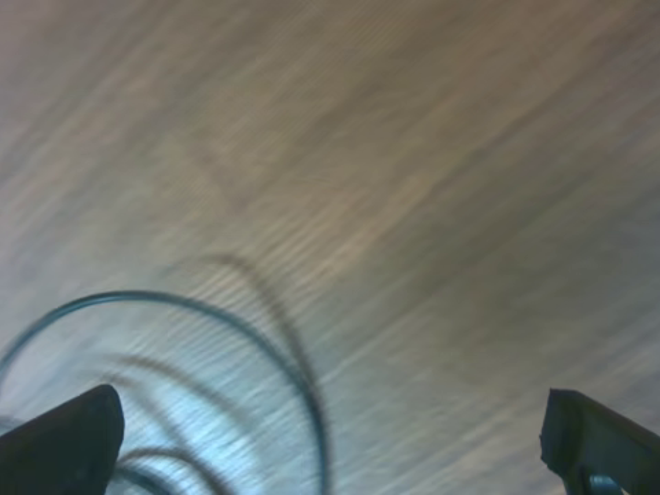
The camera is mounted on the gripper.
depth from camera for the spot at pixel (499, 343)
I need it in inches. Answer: 5.8
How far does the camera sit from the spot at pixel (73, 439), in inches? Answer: 3.1
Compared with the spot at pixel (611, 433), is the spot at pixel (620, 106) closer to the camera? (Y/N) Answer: N
